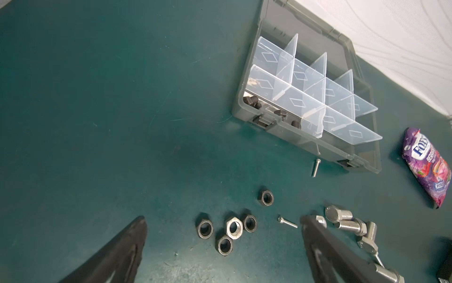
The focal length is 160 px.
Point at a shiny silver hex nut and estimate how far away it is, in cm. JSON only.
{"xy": [234, 235], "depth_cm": 21.4}
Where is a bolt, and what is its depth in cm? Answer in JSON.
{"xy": [281, 220], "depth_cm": 24.8}
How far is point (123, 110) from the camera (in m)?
0.221
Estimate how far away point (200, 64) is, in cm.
28.6
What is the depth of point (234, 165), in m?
0.252
